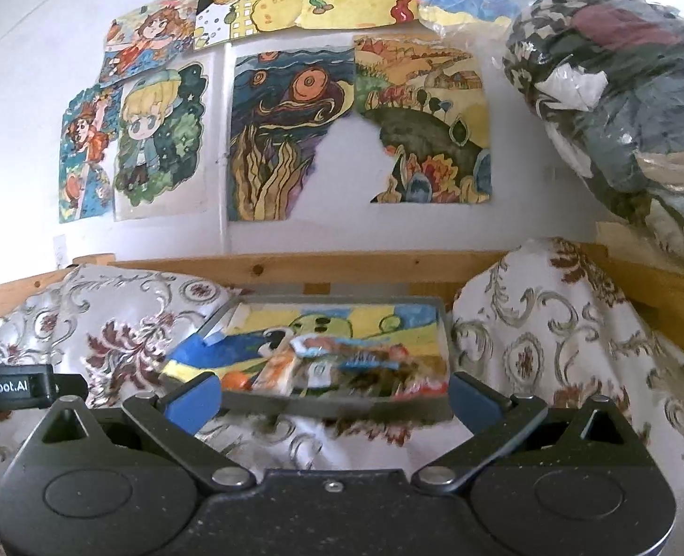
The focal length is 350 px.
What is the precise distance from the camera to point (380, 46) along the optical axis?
0.60m

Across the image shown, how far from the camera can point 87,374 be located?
1.185 feet

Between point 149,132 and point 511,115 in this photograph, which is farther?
point 149,132

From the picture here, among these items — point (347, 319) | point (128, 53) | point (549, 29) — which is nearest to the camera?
point (549, 29)

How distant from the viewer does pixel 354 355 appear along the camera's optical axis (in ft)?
1.27

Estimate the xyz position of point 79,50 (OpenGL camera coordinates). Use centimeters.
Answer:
(-77.6, 69.2, -65.4)

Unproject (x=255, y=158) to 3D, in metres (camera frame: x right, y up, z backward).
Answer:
(-0.171, 0.241, -0.660)

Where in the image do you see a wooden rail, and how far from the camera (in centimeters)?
(354, 267), 61.0 centimeters

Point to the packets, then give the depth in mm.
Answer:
(359, 366), 373 mm

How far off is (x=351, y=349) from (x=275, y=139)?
454mm

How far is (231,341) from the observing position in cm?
51.8

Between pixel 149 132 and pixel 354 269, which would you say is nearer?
pixel 354 269

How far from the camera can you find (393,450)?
28.6 centimetres

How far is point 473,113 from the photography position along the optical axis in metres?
0.60

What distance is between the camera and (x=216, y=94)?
0.65m

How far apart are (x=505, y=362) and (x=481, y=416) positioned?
322 mm

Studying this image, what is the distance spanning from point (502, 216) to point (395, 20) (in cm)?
45.7

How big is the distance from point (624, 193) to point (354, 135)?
484 millimetres

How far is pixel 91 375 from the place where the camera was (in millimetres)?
364
